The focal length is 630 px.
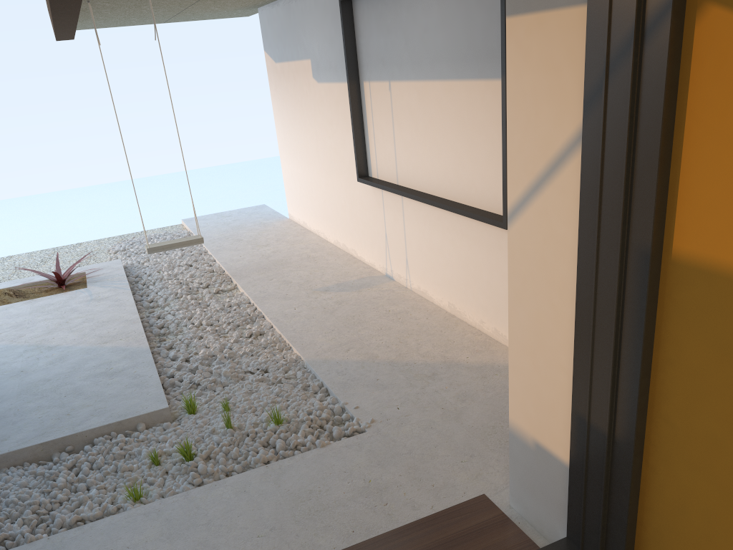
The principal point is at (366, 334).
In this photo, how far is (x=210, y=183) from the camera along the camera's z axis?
14.4 meters

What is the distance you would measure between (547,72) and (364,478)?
1733 millimetres

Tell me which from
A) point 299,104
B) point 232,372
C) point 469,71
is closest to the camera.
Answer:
point 469,71

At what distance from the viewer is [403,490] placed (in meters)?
2.60

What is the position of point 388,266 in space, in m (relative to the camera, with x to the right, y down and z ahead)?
(0.17, -0.55, 5.04)

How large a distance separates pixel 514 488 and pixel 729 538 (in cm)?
95

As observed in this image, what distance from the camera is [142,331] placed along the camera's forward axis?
4364 mm

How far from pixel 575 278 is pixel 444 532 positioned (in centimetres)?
100

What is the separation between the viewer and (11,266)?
6.77 m

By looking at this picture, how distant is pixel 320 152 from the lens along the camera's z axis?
5825 millimetres

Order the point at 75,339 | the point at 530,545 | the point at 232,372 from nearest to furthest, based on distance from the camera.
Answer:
the point at 530,545 → the point at 232,372 → the point at 75,339

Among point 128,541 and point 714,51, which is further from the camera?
point 128,541

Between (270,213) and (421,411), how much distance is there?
5128mm

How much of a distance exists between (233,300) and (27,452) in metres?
2.19

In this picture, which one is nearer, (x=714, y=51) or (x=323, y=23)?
(x=714, y=51)

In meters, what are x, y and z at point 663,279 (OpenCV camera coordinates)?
(0.70, -0.13, 1.49)

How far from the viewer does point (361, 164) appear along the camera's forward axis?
485 centimetres

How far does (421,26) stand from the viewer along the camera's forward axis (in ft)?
12.1

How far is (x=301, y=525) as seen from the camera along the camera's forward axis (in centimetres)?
247

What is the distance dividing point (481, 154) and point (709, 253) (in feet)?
7.35

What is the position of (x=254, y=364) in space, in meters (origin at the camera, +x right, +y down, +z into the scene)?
(-0.69, 0.18, 3.90)

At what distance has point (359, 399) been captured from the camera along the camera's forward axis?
332cm

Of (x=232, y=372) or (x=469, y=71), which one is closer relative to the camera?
(x=469, y=71)
